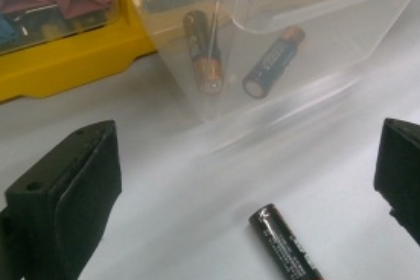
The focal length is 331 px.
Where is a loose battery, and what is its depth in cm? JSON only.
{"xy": [290, 253], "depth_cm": 13.8}
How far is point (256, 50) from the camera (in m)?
0.13
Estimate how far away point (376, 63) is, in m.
0.23
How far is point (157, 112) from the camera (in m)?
0.18
